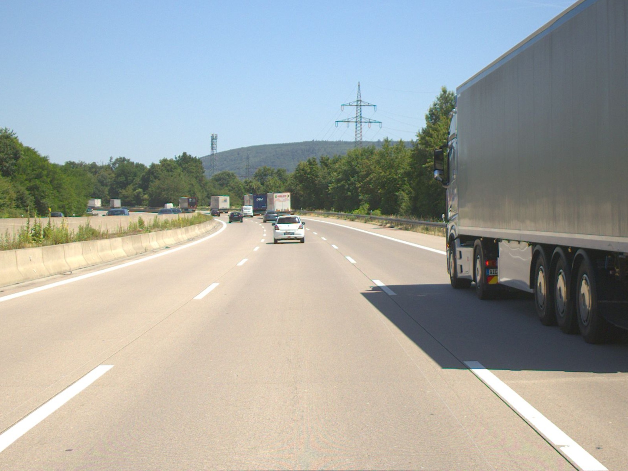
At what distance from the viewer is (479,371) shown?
41.7ft

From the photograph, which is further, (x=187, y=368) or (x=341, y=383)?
(x=187, y=368)

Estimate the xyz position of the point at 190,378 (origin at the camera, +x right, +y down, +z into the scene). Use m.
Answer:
(-1.13, 1.31, 12.33)

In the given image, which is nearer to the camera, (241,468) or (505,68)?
(241,468)

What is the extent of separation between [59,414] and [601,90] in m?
7.53

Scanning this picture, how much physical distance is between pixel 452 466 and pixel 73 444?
2.47 metres

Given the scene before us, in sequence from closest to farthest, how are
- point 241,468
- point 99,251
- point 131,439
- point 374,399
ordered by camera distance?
1. point 241,468
2. point 131,439
3. point 374,399
4. point 99,251

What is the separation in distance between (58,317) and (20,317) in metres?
0.60

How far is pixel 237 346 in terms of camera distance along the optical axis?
1541cm

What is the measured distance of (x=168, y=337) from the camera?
54.9 feet

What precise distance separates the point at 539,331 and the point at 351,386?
215 inches

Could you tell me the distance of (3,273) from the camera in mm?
31298

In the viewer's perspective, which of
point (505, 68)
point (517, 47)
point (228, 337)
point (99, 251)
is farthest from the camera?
point (99, 251)

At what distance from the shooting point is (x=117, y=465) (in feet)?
26.3

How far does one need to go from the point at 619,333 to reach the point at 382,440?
624cm

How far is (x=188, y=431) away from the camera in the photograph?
30.5ft

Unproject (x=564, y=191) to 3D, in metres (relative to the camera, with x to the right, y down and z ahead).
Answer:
(3.17, -0.55, 17.01)

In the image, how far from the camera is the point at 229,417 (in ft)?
32.7

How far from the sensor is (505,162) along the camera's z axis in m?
21.8

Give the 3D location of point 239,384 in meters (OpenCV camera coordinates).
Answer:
(-0.66, 1.31, 11.87)

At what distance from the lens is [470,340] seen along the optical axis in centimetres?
1568

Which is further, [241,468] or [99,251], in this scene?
[99,251]

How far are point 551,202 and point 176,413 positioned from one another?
897 cm
